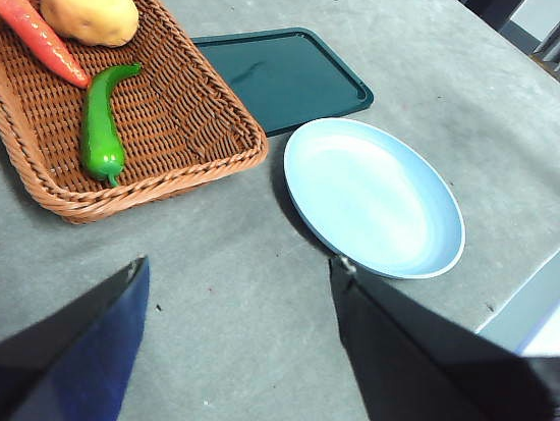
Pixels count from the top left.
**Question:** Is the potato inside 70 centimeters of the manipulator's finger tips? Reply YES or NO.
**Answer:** YES

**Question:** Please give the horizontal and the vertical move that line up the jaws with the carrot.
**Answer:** left by 19.0 centimeters, up by 6.4 centimeters

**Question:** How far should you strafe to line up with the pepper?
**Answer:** left by 11.3 centimeters

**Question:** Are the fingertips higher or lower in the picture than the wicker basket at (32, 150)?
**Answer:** lower

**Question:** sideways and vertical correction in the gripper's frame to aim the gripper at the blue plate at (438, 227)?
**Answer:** right by 20.7 centimeters, down by 15.0 centimeters

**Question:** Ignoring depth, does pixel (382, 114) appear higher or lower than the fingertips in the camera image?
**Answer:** higher

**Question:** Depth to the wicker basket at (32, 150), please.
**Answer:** 30.6 centimeters

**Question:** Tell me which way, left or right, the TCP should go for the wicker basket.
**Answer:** left

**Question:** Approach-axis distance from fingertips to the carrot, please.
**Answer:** 30.5 centimeters

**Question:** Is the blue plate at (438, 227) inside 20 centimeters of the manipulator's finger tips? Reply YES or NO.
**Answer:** NO

